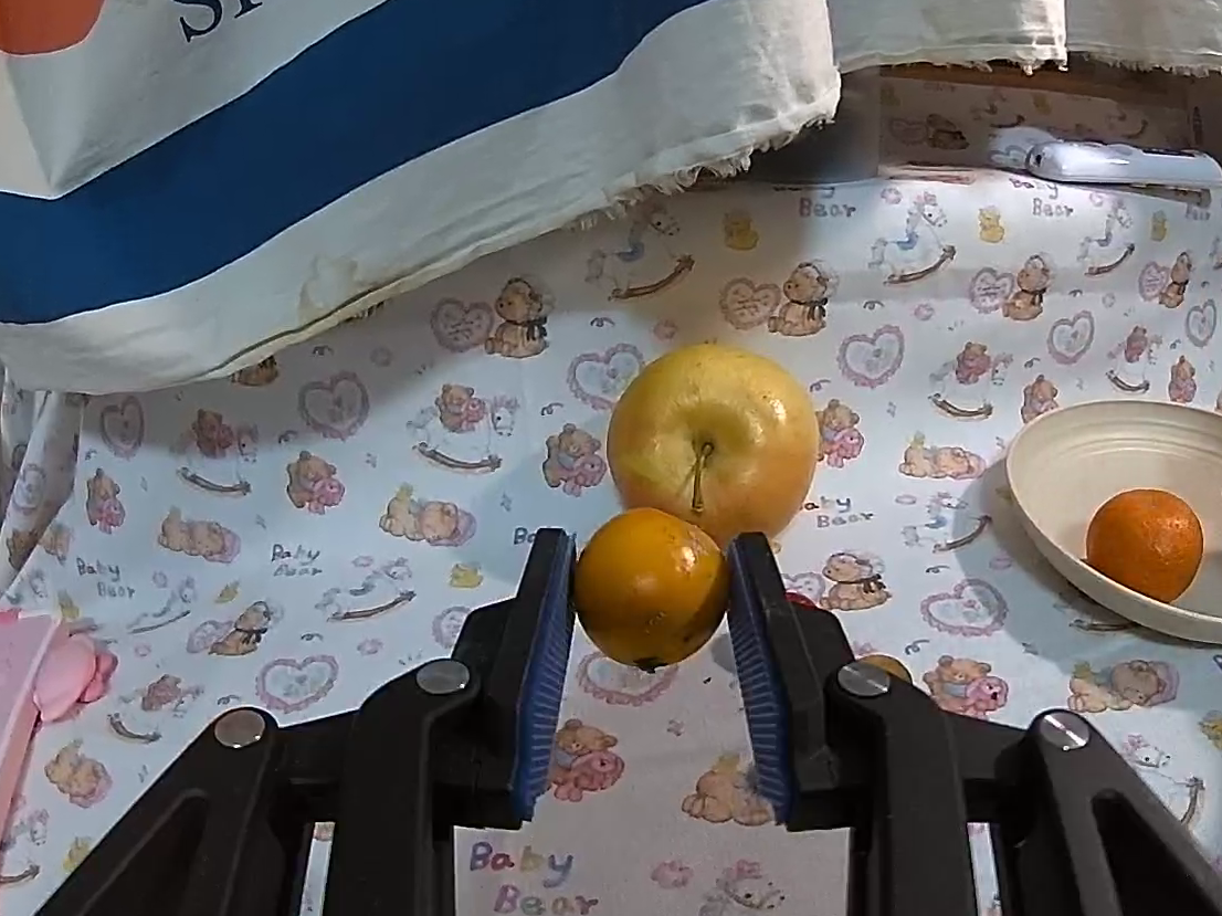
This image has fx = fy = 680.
Query: how wide the small yellow-orange citrus fruit is (cm)?
Result: 2.6 centimeters
Query: Is it the small yellow-orange citrus fruit or the big yellow apple that's farther from the camera?
(1) the small yellow-orange citrus fruit
(2) the big yellow apple
Result: 2
Query: Between the small yellow-orange citrus fruit @ x=653, y=588 and the big yellow apple @ x=714, y=444, what's the distance?
(1) 6.4 centimeters
(2) 10.1 centimeters
(3) 15.9 centimeters
(4) 4.0 centimeters
Result: 3
